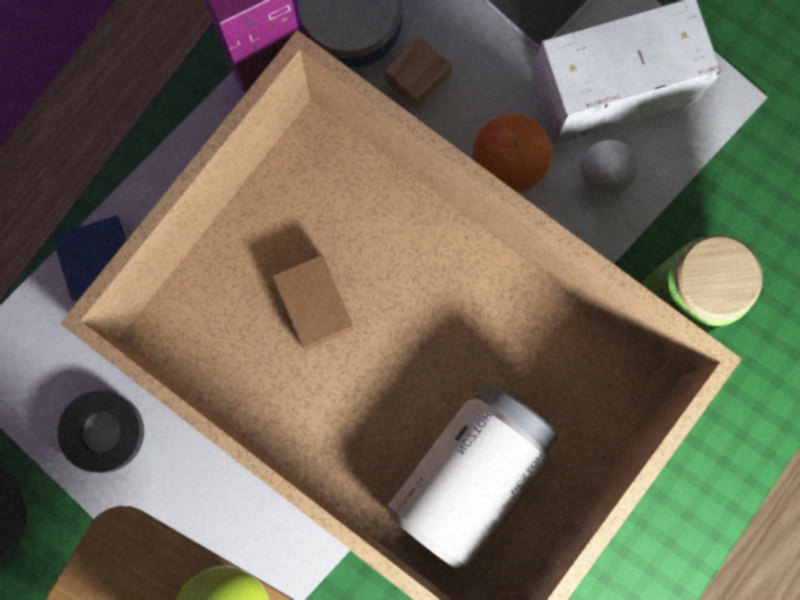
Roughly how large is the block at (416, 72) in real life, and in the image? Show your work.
Physical span ≈ 4.3 cm
Edges: (398, 92), (437, 51)
Apparent span = √((437 − 398)² + (92 − 51)²) = 57 px
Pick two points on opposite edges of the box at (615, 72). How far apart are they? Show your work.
Physical span ≈ 13.3 cm
Edges: (539, 95), (711, 44)
Apparent span = √((711 − 539)² + (95 − 44)²) = 179 px
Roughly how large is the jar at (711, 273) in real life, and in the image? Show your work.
Physical span ≈ 6.3 cm
Edges: (681, 314), (737, 239)
Apparent span = √((737 − 681)² + (314 − 239)²) = 94 px
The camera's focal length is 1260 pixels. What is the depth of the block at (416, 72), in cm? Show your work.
Depth = focal length × physical span ÷ apparent span = 1260 × 4.3 ÷ 57 = 95.1 cm
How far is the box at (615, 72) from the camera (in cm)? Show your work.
Depth = focal length × physical span ÷ apparent span = 1260 × 13.3 ÷ 179 = 93.6 cm
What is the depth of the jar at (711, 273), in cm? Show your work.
Depth = focal length × physical span ÷ apparent span = 1260 × 6.3 ÷ 94 = 84.4 cm
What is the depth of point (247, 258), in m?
0.977
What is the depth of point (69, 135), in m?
1.664
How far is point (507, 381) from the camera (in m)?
0.965
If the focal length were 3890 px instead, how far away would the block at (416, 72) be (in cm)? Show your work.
Depth = focal length × physical span ÷ apparent span = 3890 × 4.3 ÷ 57 = 293.5 cm
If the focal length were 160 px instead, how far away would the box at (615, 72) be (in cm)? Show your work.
Depth = focal length × physical span ÷ apparent span = 160 × 13.3 ÷ 179 = 11.9 cm
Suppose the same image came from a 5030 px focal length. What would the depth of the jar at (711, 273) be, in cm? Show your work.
Depth = focal length × physical span ÷ apparent span = 5030 × 6.3 ÷ 94 = 337.1 cm
